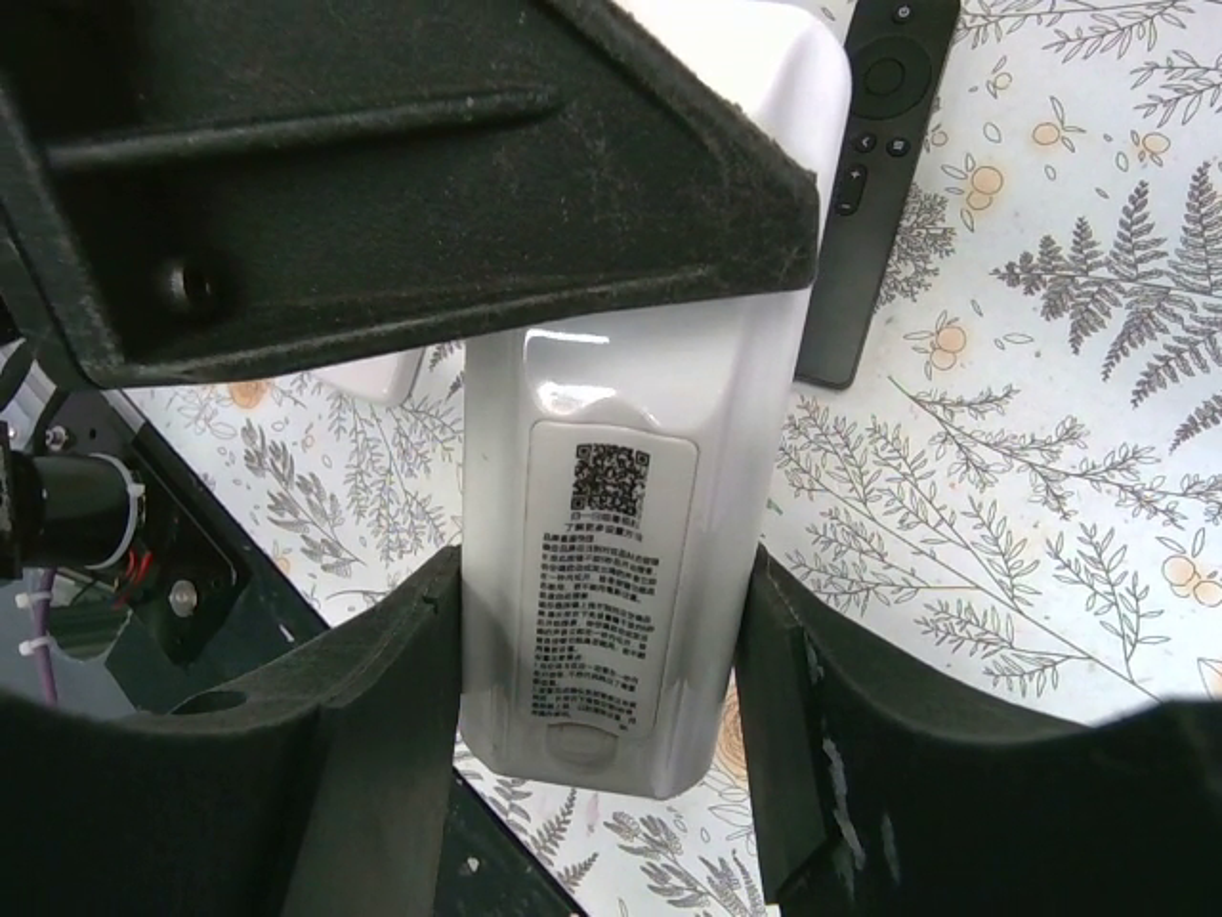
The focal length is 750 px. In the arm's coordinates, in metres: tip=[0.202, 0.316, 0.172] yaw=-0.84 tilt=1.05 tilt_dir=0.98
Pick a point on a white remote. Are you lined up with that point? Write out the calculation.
White remote: at (611, 392)
Spot straight below the gripper: (604, 563)
Offset right in the image ≈ 0.021 m
Offset up in the image ≈ 0.023 m
Image right, in the arm's axes = (cos(yaw), sin(yaw)) = (cos(-0.84), sin(-0.84)) = (0.667, -0.745)
Image up, in the arm's axes = (-sin(yaw), cos(yaw)) = (0.745, 0.667)
Move = offset right × image right + offset up × image up = 0.021 × (0.667, -0.745) + 0.023 × (0.745, 0.667) = (0.031, 0.000) m
Target = tip + move = (0.202, 0.316) + (0.031, 0.000) = (0.233, 0.316) m
Distance to move = √(0.031² + 0.000²) = 0.031 m
Lined up (within 0.02 m)? 0.031 ≥ 0.02, so no
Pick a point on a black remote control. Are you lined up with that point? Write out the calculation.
Black remote control: at (869, 172)
Spot straight below the gripper: (604, 563)
Offset right in the image ≈ 0.045 m
Offset up in the image ≈ 0.143 m
Image right, in the arm's axes = (cos(yaw), sin(yaw)) = (cos(-0.84), sin(-0.84)) = (0.667, -0.745)
Image up, in the arm's axes = (-sin(yaw), cos(yaw)) = (0.745, 0.667)
Move = offset right × image right + offset up × image up = 0.045 × (0.667, -0.745) + 0.143 × (0.745, 0.667) = (0.137, 0.062) m
Target = tip + move = (0.202, 0.316) + (0.137, 0.062) = (0.339, 0.378) m
Distance to move = √(0.137² + 0.062²) = 0.150 m
Lined up (within 0.02 m)? 0.150 ≥ 0.02, so no
